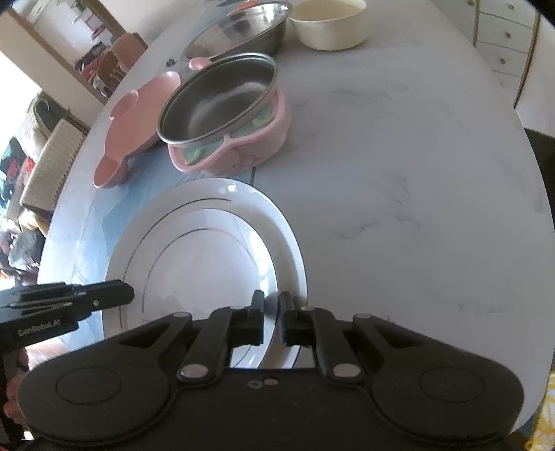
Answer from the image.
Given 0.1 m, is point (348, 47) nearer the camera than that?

no

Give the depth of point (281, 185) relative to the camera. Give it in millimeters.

About 228 mm.

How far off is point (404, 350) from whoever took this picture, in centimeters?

Approximately 6.0 cm.

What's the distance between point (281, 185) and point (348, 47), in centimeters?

~22.6 cm

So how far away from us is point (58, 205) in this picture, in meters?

Its depth is about 0.415 m.

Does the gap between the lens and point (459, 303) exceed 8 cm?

yes

